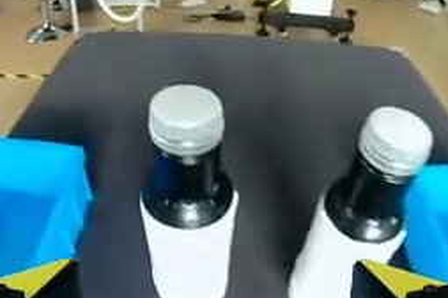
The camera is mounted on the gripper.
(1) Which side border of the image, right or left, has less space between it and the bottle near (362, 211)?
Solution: right
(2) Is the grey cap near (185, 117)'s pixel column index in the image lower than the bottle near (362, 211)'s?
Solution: yes
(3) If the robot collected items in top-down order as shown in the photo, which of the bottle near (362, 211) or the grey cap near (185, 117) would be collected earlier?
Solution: the grey cap
